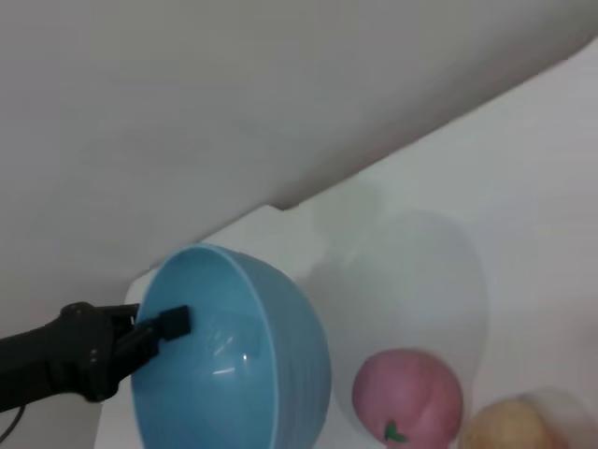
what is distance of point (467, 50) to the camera 403 mm
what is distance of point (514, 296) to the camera 333 mm
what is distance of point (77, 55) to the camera 423 mm
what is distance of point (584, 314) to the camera 297 mm
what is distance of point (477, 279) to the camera 357 mm
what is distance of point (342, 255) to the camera 476 mm
